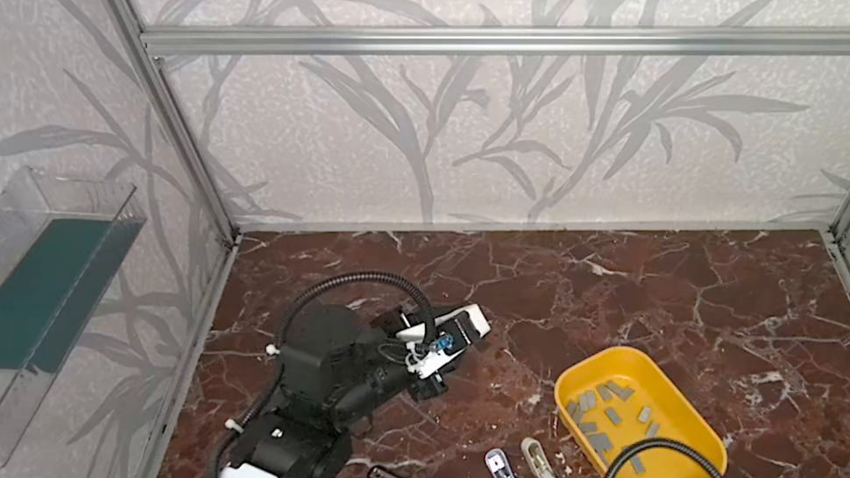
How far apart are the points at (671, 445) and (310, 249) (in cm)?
82.7
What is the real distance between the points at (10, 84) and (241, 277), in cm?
48.8
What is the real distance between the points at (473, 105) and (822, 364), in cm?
71.4
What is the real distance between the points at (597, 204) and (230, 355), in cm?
71.3
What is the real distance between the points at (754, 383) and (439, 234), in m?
0.623
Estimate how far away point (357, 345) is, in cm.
56.7
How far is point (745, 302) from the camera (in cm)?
113.5
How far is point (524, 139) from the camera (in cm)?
113.0
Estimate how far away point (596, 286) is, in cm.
115.4
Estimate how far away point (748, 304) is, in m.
1.134
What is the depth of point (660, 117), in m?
1.103
